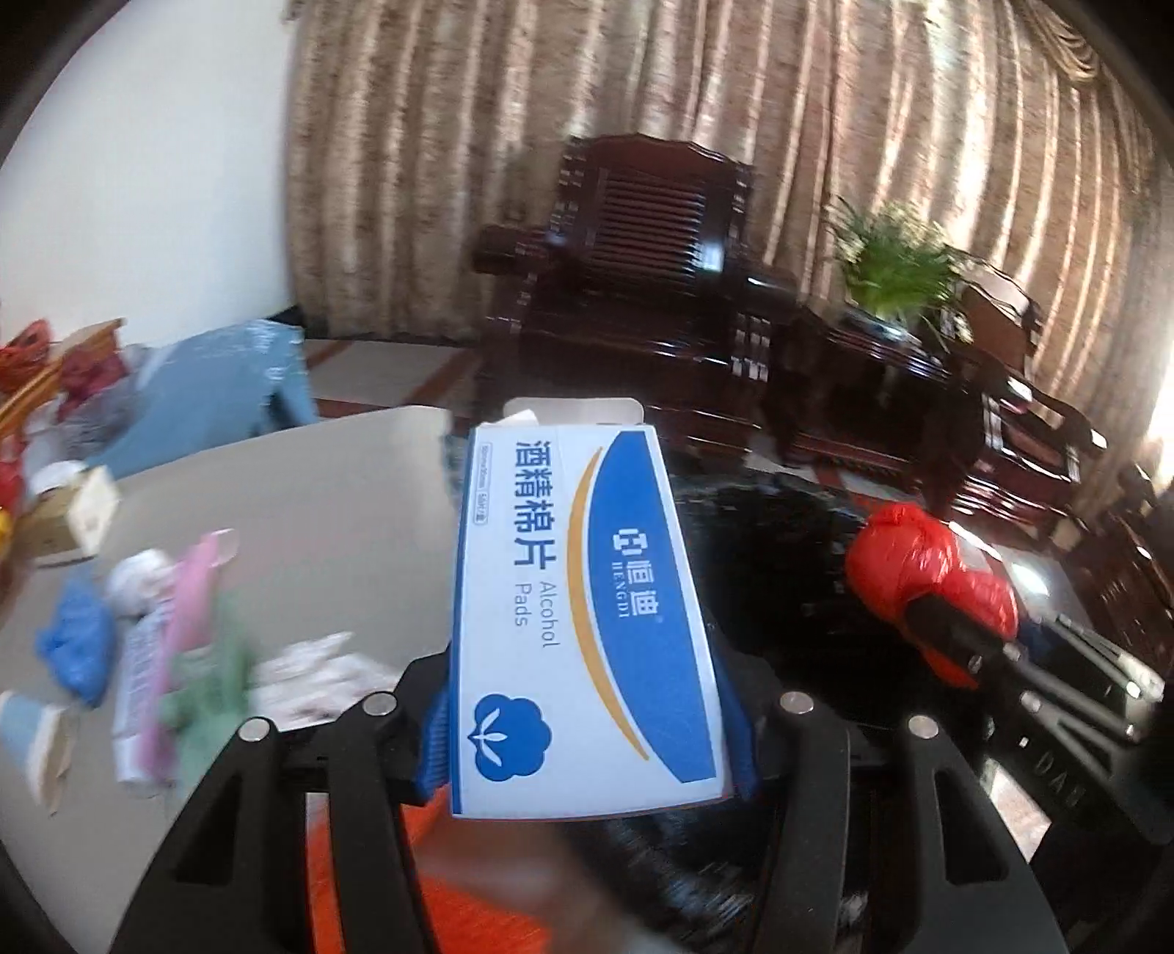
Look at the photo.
<question>How wide is the tissue box located at (585, 690), for grasping purposes?</question>
<answer>about 5.3 centimeters</answer>
